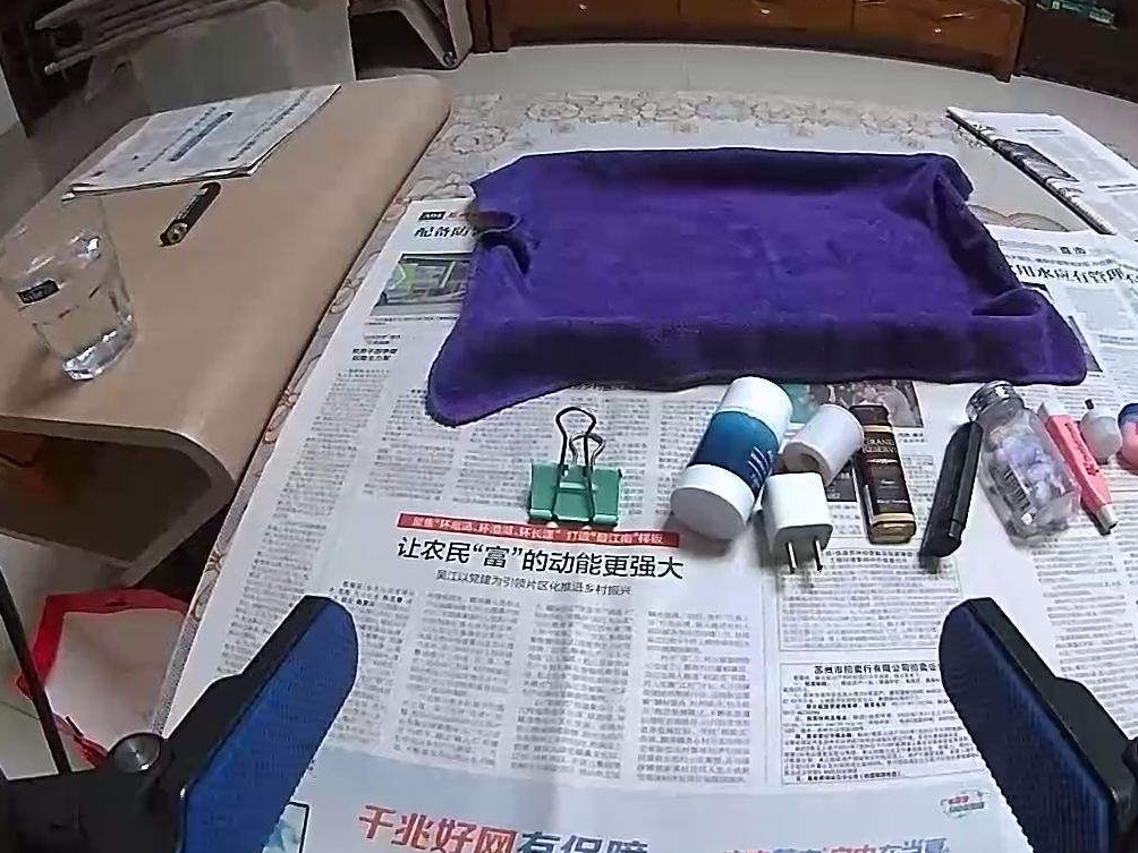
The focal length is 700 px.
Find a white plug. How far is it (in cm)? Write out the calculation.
Pixel: (796, 514)
Edge pixels: (792, 472), (801, 560)
Size in pixels = sqrt((801 - 792)^2 + (560 - 472)^2) = 88 px
Actual size ≈ 4.0 cm
Depth = focal length * actual size / size in pixels = 700 * 4.0 / 88 = 31.8 cm
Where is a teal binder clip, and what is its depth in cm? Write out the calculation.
Pixel: (576, 494)
Edge pixels: (535, 463), (619, 470)
Size in pixels = sqrt((619 - 535)^2 + (470 - 463)^2) = 84 px
Actual size ≈ 4.1 cm
Depth = focal length * actual size / size in pixels = 700 * 4.1 / 84 = 34.2 cm
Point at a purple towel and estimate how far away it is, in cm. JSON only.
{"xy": [663, 269], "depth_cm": 44.9}
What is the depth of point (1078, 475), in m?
0.32
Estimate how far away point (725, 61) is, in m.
1.93
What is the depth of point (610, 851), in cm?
21.8
